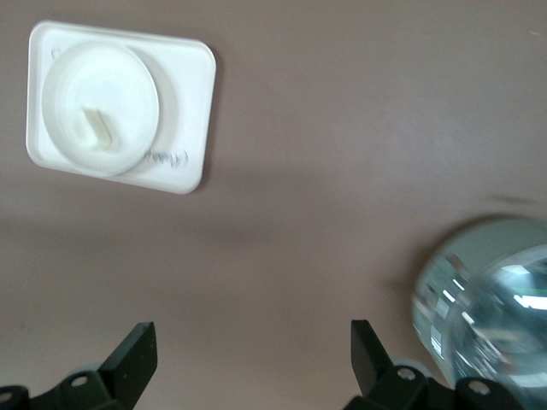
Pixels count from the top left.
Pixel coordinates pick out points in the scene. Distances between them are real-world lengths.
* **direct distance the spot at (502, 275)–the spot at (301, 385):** 13.7 inches.
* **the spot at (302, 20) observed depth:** 17.7 inches.
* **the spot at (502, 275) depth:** 13.3 inches.
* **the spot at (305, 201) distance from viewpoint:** 19.1 inches.
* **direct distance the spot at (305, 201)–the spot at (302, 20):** 9.8 inches.
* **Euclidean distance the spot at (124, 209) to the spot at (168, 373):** 11.5 inches.
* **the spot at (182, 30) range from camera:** 18.8 inches.
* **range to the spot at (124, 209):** 21.1 inches.
